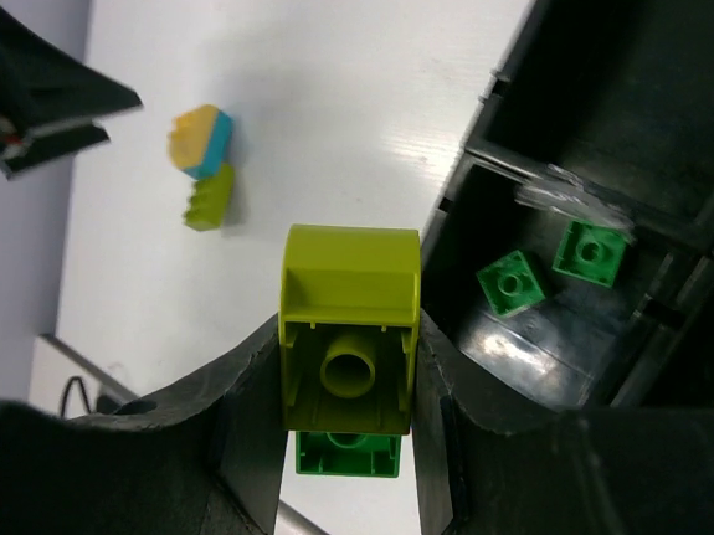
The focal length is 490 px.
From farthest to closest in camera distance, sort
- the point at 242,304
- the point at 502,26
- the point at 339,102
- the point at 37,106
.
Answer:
1. the point at 242,304
2. the point at 339,102
3. the point at 502,26
4. the point at 37,106

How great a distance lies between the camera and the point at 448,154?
348mm

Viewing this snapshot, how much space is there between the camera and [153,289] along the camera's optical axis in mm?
571

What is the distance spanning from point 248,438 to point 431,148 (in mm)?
301

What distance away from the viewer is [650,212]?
0.660 feet

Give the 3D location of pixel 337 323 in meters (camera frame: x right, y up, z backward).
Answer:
(-0.005, -0.014, -0.125)

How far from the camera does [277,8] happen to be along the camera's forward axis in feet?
1.467

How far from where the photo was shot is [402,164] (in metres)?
0.370

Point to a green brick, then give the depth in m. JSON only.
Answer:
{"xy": [349, 451], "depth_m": 0.145}

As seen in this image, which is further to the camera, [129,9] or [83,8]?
[83,8]

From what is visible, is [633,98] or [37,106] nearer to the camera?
[633,98]

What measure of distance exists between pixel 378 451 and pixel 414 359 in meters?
0.046

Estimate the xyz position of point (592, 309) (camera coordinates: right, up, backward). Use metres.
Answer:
(0.142, -0.025, -0.289)

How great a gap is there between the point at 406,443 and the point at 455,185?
0.212 m

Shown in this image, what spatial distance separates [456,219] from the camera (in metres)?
0.267

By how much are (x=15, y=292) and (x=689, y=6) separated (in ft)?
2.718

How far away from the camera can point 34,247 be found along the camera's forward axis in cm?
71.0

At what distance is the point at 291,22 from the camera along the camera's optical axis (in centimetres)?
43.8

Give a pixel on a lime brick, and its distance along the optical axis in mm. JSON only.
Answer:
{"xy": [349, 274], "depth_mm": 116}
